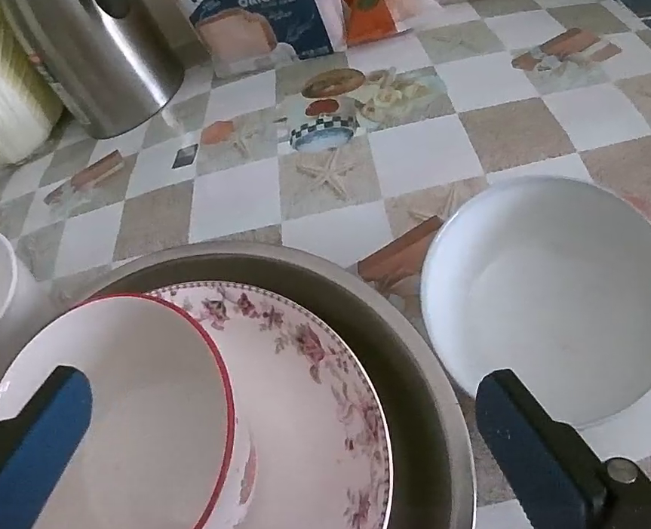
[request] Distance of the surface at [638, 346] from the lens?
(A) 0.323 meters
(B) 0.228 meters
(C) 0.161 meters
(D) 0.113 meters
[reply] C
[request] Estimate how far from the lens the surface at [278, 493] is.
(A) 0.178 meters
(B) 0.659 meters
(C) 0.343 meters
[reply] A
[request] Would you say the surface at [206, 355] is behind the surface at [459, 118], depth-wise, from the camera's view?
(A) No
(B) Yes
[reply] A
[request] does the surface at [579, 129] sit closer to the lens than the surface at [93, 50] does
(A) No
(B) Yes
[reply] B
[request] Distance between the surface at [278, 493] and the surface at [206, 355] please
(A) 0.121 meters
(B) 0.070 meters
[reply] B
